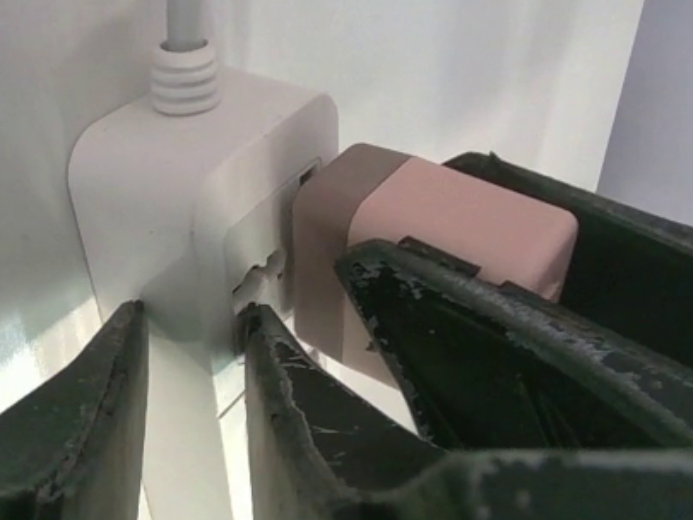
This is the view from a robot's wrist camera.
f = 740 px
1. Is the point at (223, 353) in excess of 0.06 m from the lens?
Yes
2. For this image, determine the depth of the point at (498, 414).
It's roughly 0.127 m from the lens.
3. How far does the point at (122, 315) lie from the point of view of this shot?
Estimated at 0.128 m.
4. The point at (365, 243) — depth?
0.131 m from the camera.
